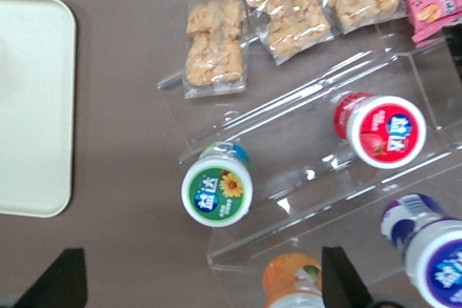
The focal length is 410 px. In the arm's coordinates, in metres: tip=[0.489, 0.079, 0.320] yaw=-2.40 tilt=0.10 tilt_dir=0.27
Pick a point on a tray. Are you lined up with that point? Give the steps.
Tray: at (4, 122)
Spot straight below the gripper: (240, 162)
Offset right in the image ~ -0.304 m
Offset up in the image ~ 0.016 m
Image right, in the arm's axes = (cos(yaw), sin(yaw)) = (cos(-2.40), sin(-2.40)) = (-0.737, -0.675)
Image up, in the arm's axes = (-sin(yaw), cos(yaw)) = (0.675, -0.737)
Move = offset right * image right + offset up * image up = -0.304 * (-0.737, -0.675) + 0.016 * (0.675, -0.737) = (0.235, 0.193) m
Goal = tip + move = (0.489, 0.079) + (0.235, 0.193) = (0.724, 0.272) m
Length of the move = sqrt(0.235**2 + 0.193**2) = 0.304 m
Lined up (within 0.02 m)? 0.304 >= 0.02, so no
